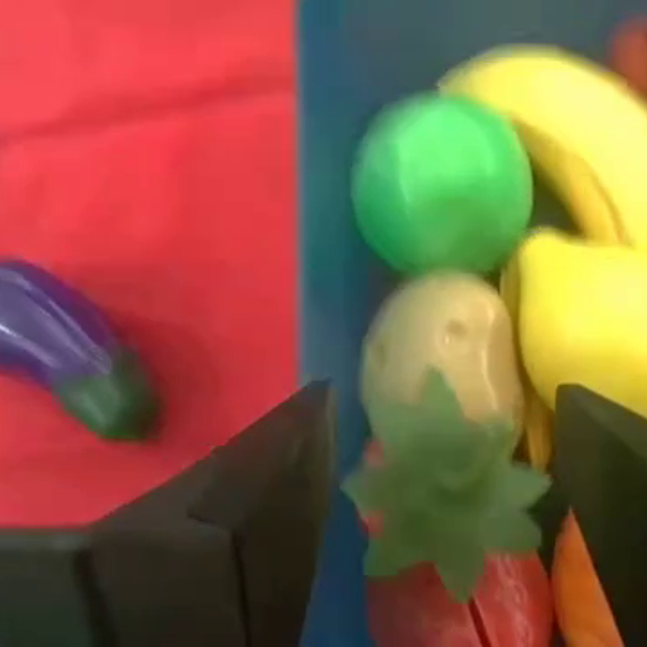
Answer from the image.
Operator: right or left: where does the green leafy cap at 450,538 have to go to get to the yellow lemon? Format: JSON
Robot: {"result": "right"}
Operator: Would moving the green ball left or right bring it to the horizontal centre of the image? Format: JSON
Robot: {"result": "left"}
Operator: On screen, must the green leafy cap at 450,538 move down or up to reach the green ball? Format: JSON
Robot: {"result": "up"}
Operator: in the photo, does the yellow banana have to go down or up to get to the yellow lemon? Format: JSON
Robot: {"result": "down"}
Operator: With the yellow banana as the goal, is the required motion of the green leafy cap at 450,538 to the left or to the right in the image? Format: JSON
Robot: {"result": "right"}
